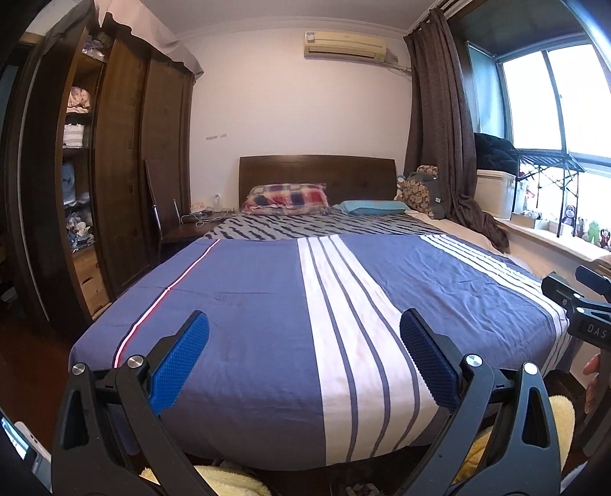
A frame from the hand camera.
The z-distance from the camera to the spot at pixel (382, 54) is 164 centimetres.
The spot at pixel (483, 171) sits 126 centimetres from the camera.
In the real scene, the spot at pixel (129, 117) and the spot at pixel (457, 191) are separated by 239 centimetres, point to point.
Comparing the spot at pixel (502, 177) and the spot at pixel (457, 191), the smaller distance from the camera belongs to the spot at pixel (502, 177).
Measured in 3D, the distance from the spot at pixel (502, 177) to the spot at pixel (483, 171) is 19 centimetres.
